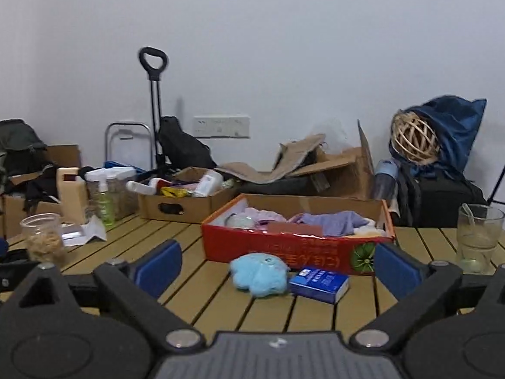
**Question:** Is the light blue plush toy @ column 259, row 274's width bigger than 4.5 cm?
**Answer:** Yep.

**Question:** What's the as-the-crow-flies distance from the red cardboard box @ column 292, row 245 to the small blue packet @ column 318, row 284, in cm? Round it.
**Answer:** About 10 cm.

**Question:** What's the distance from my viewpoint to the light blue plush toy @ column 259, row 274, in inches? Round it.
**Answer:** About 18 in.

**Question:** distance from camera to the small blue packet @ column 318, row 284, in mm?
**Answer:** About 427 mm.

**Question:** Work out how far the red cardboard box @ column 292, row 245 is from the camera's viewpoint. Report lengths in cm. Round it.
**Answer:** About 51 cm.

